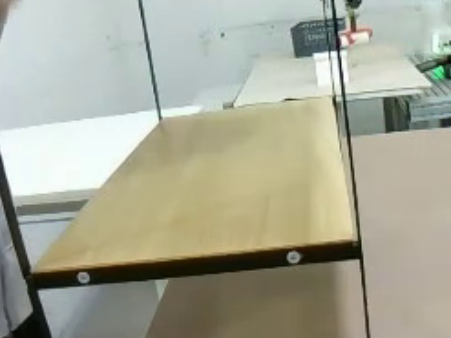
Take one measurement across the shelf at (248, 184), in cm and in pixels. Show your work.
True span ≈ 19.5 cm
Endpoints: (85, 204), (347, 172)
Span in pixels = √((347 - 85)² + (204 - 172)²) = 264 px
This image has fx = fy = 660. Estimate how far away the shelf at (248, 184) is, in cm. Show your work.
Depth = focal length · true span / span in pixels = 660 · 19.5 / 264 = 48.8 cm
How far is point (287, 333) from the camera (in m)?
0.59
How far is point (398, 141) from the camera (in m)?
1.10
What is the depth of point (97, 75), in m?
3.32
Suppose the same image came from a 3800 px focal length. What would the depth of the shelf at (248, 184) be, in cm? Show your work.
Depth = focal length · true span / span in pixels = 3800 · 19.5 / 264 = 280.7 cm
